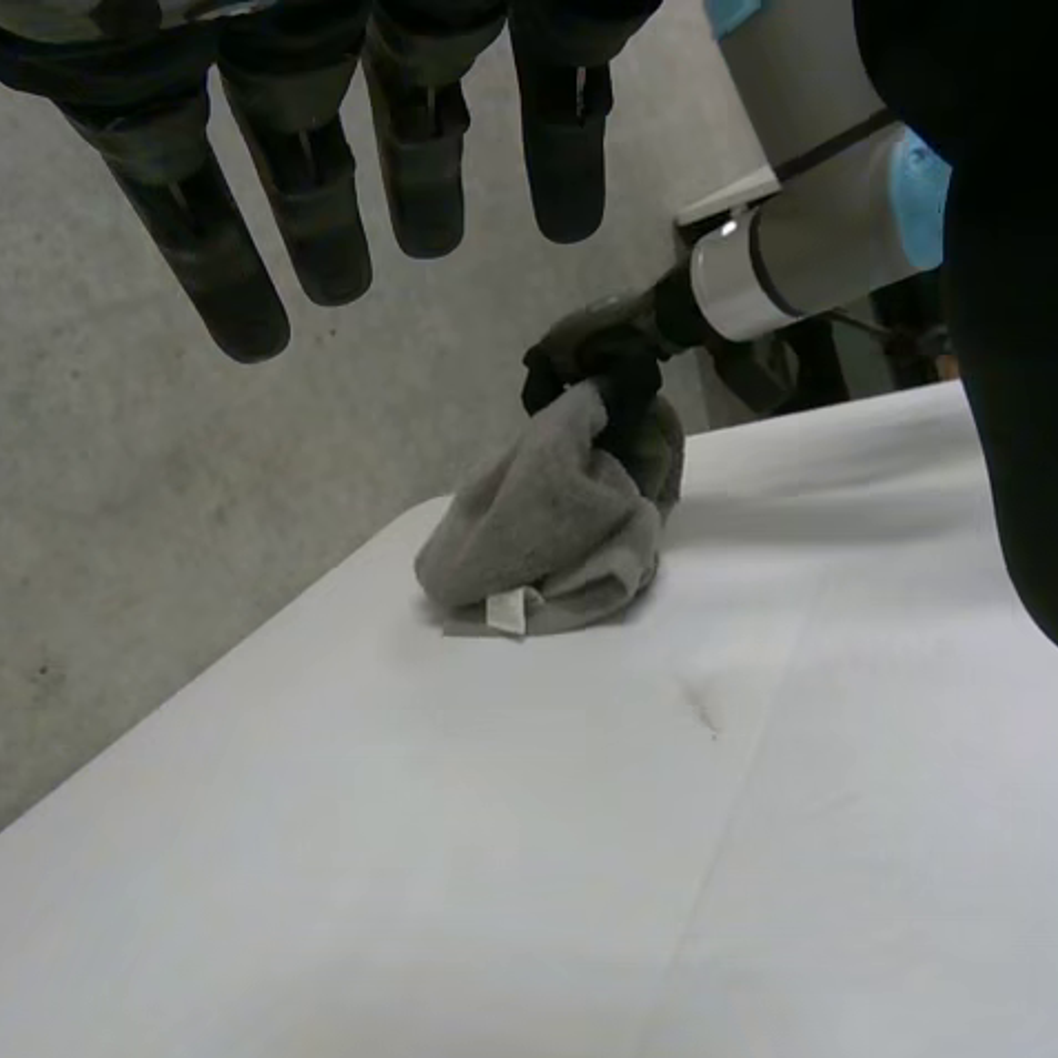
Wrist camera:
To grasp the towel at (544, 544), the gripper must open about 12 centimeters.
